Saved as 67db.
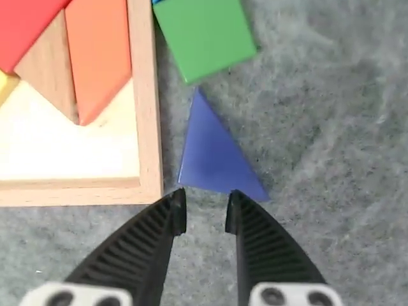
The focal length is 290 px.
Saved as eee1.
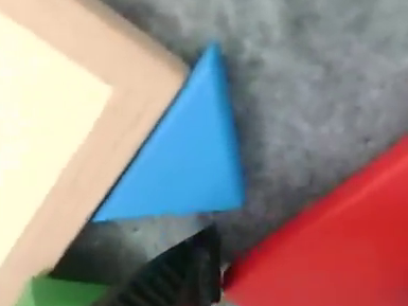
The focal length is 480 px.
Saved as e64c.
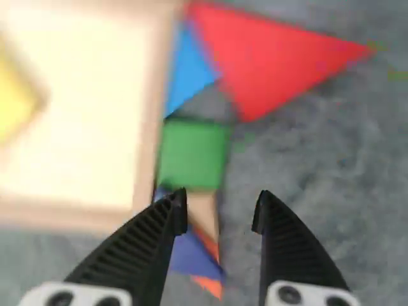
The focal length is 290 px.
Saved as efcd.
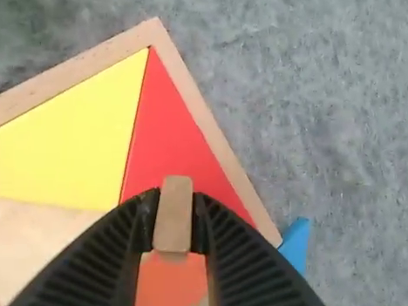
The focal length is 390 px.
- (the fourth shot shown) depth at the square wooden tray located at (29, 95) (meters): 0.141
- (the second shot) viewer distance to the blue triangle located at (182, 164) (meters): 0.104
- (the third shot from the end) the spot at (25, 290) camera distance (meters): 0.119
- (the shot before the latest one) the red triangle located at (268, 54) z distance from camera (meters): 0.149
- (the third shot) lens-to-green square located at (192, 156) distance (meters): 0.158
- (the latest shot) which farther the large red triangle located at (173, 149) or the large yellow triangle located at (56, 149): large red triangle
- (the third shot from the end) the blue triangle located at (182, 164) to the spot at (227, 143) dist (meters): 0.011
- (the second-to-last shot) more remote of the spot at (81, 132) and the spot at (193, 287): spot at (193, 287)
